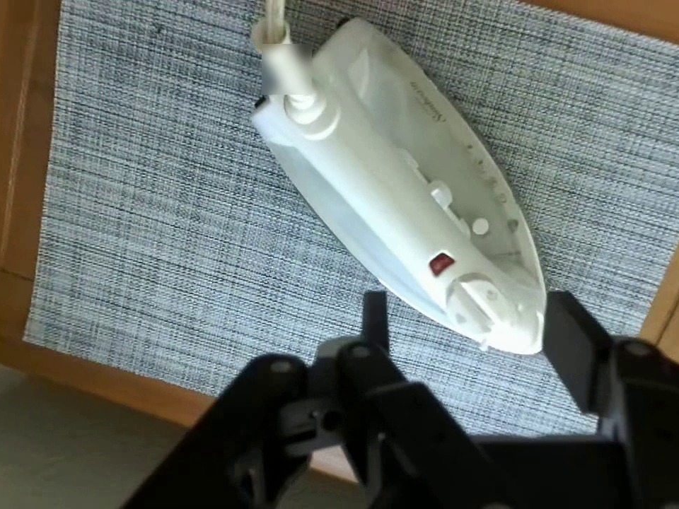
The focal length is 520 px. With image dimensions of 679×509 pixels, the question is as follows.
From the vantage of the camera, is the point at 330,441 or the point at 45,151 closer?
the point at 330,441

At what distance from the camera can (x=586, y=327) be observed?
0.441 ft

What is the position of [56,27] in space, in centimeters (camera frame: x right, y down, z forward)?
(-18.9, -15.2, 36.2)

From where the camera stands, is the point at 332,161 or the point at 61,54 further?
the point at 61,54

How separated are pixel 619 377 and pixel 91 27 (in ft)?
1.246

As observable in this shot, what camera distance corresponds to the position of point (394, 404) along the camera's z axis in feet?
0.316

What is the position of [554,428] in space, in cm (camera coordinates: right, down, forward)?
(15.8, 12.8, 37.2)

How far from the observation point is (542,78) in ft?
1.030

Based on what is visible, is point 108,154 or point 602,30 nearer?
point 602,30

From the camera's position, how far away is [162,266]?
39.1cm

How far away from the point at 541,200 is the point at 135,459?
0.389m

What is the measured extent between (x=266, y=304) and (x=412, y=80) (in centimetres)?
18.9

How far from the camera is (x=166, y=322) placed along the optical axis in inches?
15.84

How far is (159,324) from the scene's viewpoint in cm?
40.4

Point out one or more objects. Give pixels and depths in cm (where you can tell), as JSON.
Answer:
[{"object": "white iron", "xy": [378, 183], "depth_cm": 22.9}, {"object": "cord", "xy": [276, 10]}]

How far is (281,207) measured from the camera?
364 mm

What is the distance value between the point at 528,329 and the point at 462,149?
109 mm

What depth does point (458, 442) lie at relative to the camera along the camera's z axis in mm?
85
